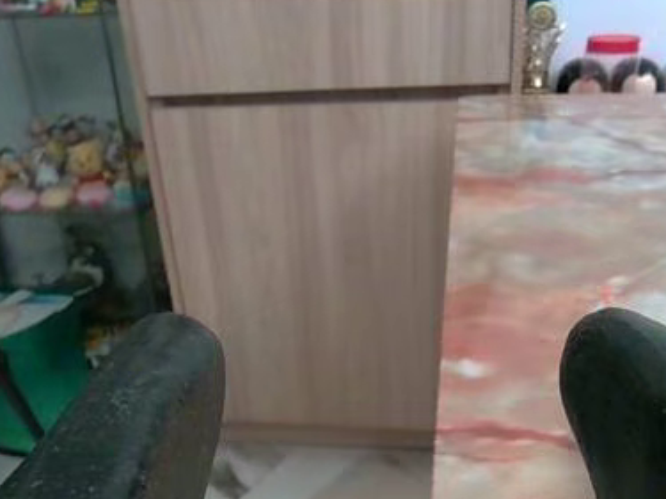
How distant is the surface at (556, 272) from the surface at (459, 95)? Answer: Roughly 26.1 inches
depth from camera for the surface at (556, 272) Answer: Roughly 16.5 inches
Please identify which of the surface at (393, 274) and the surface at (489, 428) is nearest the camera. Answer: The surface at (489, 428)
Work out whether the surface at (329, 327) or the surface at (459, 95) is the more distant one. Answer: The surface at (329, 327)
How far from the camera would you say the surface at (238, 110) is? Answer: Roughly 43.2 inches
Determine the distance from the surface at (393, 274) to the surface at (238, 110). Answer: Roughly 13.7 inches
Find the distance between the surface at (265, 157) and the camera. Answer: Roughly 44.0 inches
